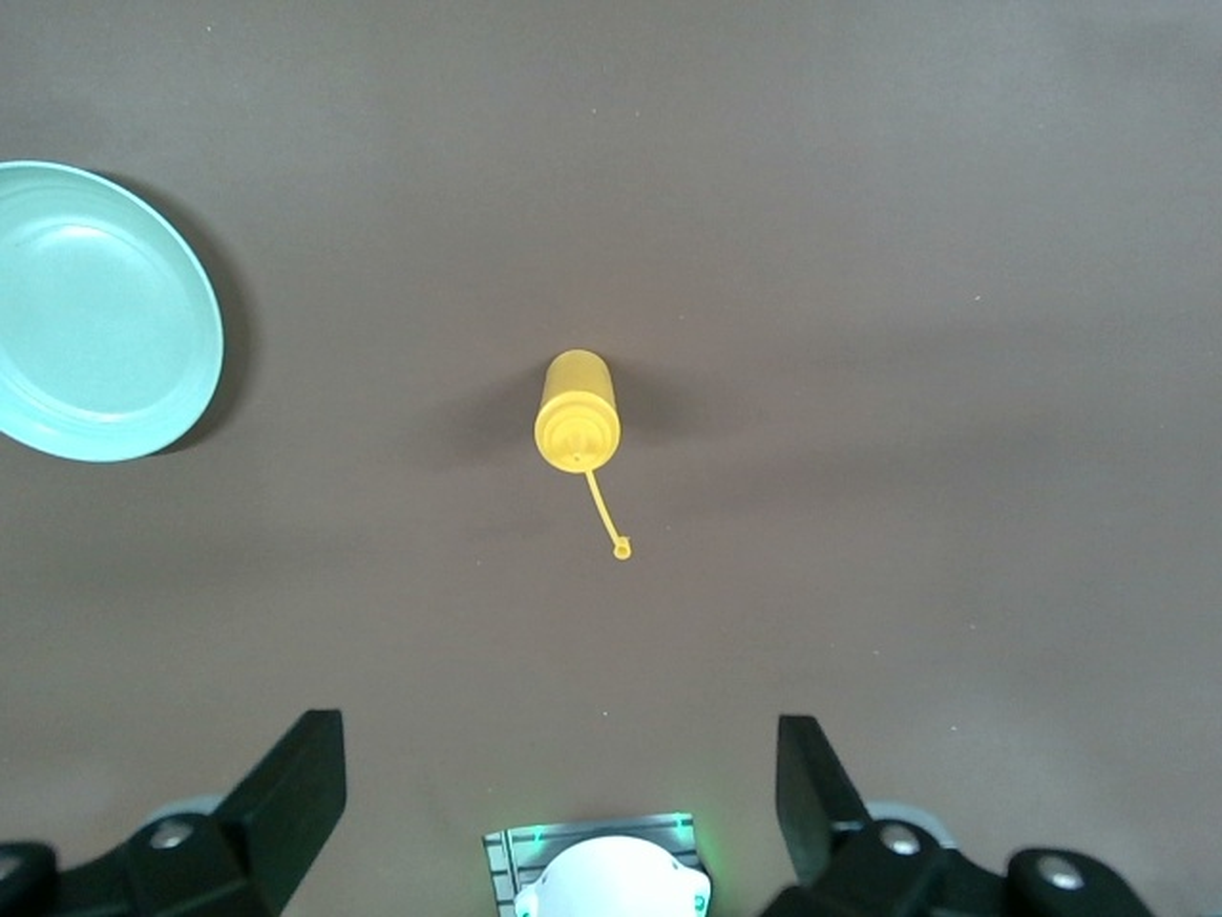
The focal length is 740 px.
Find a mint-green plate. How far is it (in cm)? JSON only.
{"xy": [111, 342], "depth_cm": 51.5}
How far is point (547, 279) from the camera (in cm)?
51.9
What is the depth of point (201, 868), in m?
0.10
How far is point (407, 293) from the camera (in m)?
0.52
